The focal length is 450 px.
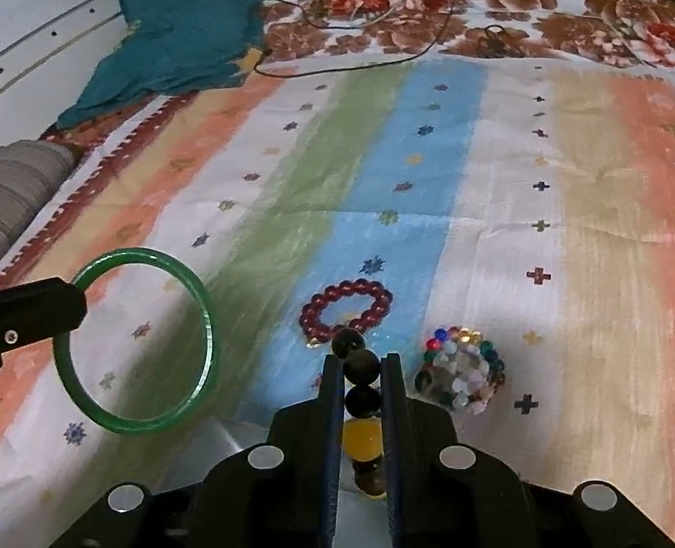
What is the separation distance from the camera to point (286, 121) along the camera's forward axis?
619 mm

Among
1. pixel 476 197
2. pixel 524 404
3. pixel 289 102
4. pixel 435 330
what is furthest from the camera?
pixel 289 102

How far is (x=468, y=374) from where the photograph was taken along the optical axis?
29.8 cm

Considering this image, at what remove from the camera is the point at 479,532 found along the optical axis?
0.056 metres

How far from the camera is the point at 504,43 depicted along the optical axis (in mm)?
682

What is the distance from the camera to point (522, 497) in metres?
0.063

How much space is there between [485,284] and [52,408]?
1.291ft

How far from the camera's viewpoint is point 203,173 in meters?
0.568

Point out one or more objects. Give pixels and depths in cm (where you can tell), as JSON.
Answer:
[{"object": "multicoloured bead bracelet", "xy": [463, 369]}, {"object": "red bead bracelet", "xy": [345, 306]}, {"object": "bangle", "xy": [209, 343]}, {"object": "black-and-yellow bead bracelet", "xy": [363, 435]}, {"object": "teal cloth", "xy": [183, 26], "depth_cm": 83.7}, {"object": "striped bedcover", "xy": [628, 240], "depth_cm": 33.9}]

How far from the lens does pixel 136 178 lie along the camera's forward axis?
609 millimetres

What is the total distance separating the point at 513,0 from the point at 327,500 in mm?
968

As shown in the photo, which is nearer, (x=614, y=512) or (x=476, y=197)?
(x=614, y=512)

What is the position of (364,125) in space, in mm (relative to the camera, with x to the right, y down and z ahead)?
(34, -193, 569)

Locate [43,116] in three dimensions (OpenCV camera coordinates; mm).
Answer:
(-727, -376, 893)

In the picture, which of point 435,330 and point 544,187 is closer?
point 435,330

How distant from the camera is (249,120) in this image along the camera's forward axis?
651mm

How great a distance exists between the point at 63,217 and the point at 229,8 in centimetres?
61.2

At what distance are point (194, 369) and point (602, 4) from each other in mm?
920
